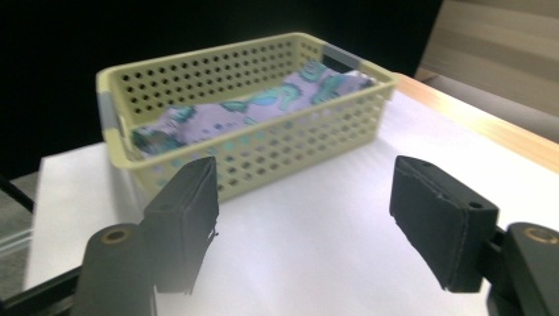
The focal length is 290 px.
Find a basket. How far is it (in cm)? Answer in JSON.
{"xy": [264, 149], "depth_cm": 27.1}
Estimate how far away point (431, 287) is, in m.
0.219
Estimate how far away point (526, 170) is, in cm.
31.4
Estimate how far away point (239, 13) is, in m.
1.049
